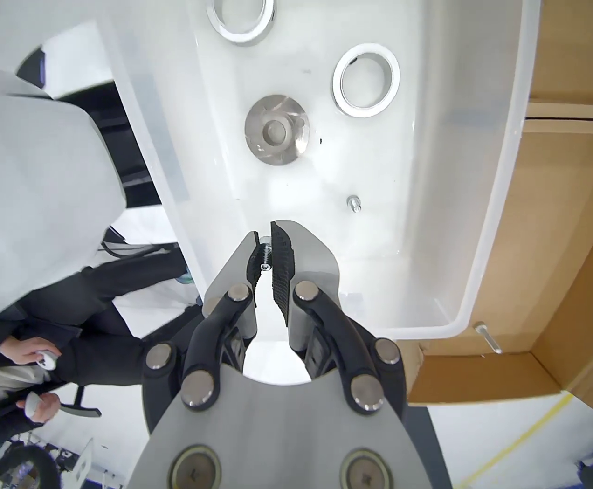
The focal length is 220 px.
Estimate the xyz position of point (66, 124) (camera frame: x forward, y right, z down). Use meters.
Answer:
(0.205, -0.241, -0.126)

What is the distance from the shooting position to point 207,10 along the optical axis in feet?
0.47

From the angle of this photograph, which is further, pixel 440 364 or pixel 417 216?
pixel 440 364

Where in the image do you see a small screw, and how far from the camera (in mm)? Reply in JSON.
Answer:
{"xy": [266, 254], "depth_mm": 123}

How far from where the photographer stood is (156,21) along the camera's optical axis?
0.409 ft

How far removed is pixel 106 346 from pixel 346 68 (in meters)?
1.12

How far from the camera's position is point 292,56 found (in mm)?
165

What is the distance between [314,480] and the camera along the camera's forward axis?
45 mm

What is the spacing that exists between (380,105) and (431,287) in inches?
6.16

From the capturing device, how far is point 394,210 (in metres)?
0.22

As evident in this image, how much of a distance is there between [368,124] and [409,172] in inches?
2.30

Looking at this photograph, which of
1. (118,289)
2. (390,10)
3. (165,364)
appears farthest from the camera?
(118,289)

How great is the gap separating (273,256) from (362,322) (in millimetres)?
111

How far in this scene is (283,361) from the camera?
370 millimetres

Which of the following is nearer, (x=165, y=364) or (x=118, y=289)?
(x=165, y=364)

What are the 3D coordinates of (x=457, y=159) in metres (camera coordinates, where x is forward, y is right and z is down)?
(0.148, 0.107, -0.057)

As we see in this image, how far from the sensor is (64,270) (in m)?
0.24

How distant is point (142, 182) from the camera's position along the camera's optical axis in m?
0.62
